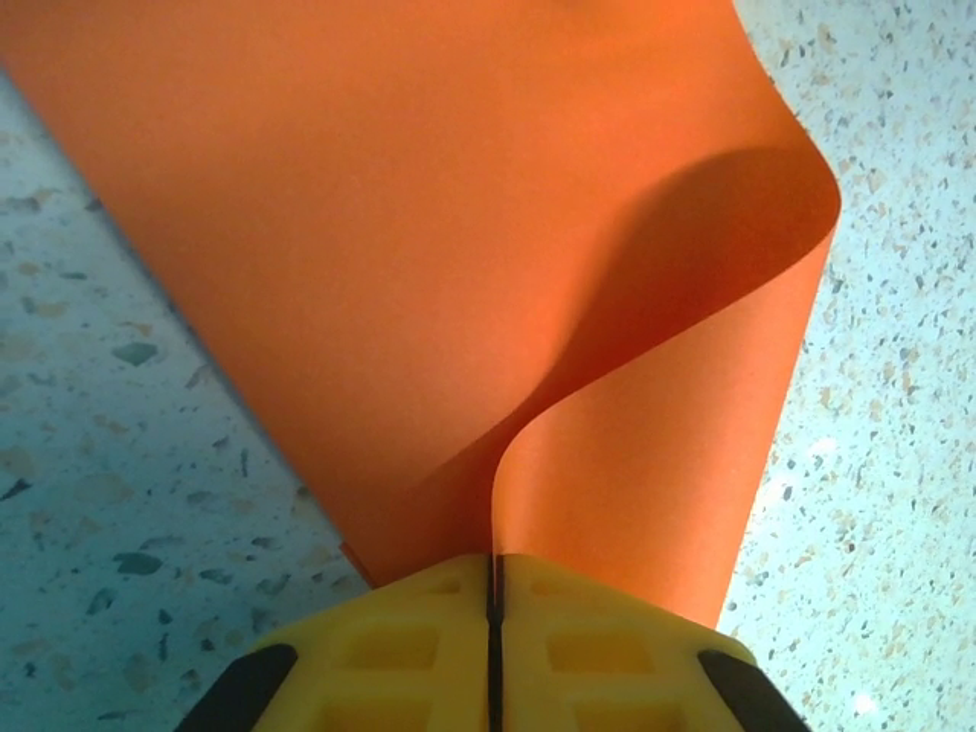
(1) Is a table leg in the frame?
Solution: Nope
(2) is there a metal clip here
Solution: Nope
(3) How far ahead of the fingertips is the paper at pixel (x=427, y=229), measured along the gripper's pointing direction? (in inches)
Solution: 0.6
